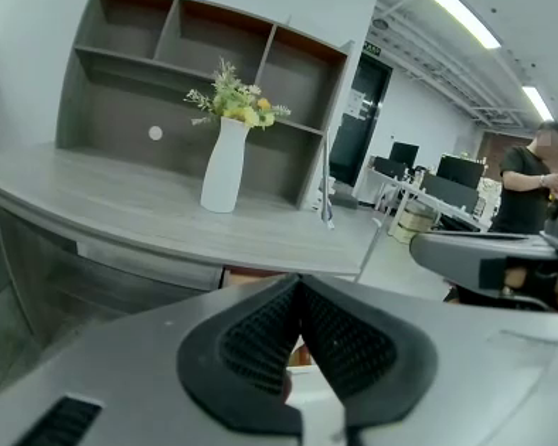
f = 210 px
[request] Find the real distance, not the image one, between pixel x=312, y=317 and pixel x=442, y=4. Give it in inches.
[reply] Straight line: 91.6 inches.
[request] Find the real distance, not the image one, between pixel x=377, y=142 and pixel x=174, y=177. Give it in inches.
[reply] Straight line: 146.9 inches.
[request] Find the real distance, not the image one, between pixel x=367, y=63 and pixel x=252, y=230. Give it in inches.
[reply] Straight line: 155.1 inches.
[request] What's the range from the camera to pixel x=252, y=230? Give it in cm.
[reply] About 52.4 centimetres.
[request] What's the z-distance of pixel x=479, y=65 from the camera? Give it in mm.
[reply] I'd estimate 1852 millimetres.
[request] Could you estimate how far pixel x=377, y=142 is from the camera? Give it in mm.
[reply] Close to 3446 millimetres.
